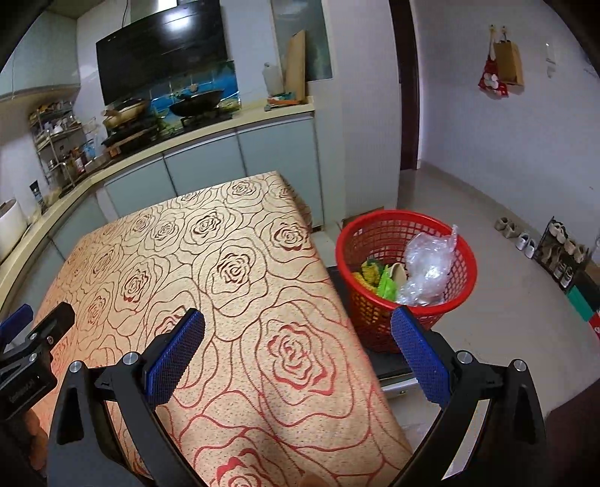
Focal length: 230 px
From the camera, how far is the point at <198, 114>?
About 1026 millimetres

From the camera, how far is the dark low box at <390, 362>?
About 343 millimetres

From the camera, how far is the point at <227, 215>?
About 408 millimetres

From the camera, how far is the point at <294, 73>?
About 922 millimetres

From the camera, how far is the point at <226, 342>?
About 213 millimetres

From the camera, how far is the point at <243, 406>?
About 159 millimetres

